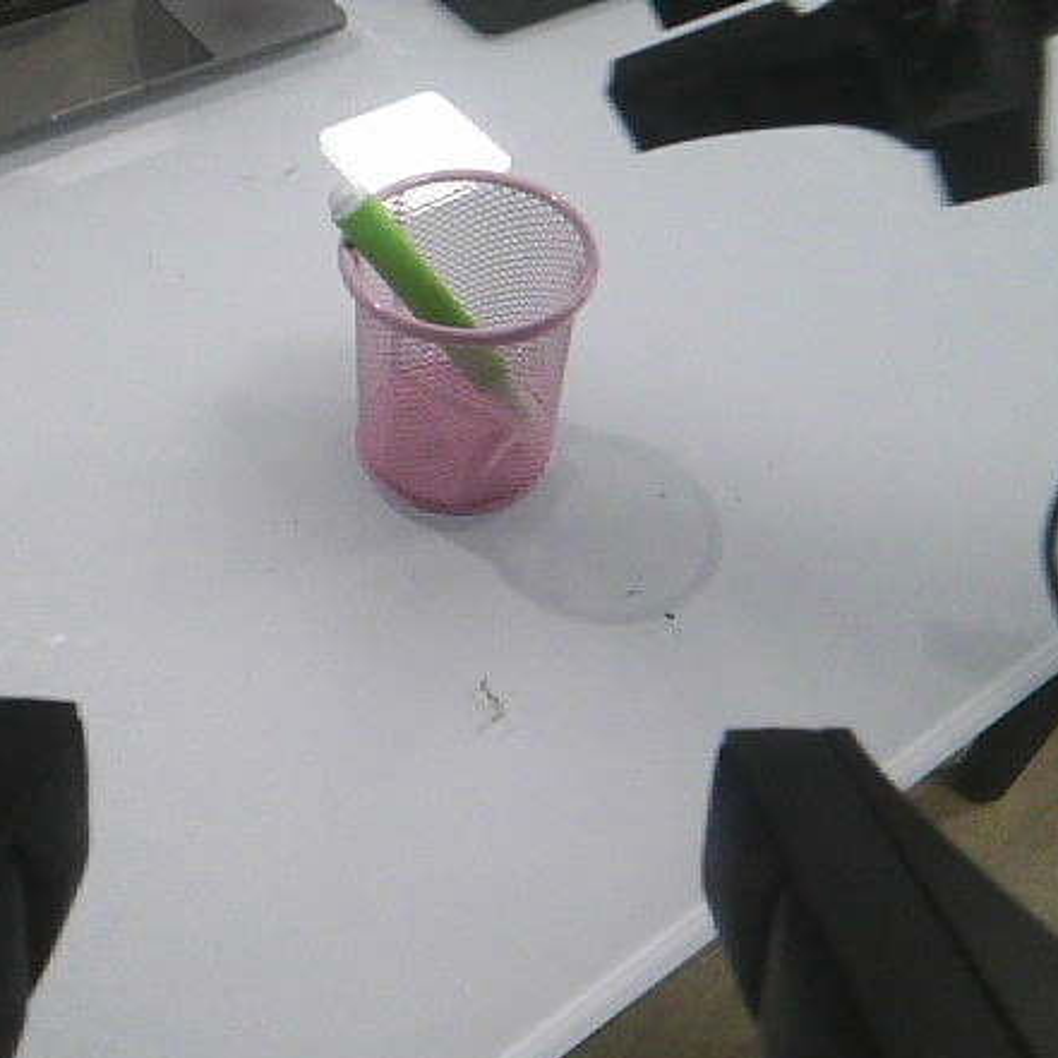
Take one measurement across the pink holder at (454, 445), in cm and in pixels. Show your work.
Real size: about 12.5 cm
Edge pixels: (469, 173), (469, 512)
Size in pixels = 512 - 173 = 339 px
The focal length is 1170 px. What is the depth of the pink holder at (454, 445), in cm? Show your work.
Distance from the camera = focal length * real size / size in pixels = 1170 * 12.5 / 339 = 43.1 cm
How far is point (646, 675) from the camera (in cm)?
41.6
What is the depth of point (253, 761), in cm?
39.5
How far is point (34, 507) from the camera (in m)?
0.458
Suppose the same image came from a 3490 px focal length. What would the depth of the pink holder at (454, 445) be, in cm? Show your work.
Distance from the camera = focal length * real size / size in pixels = 3490 * 12.5 / 339 = 128.7 cm
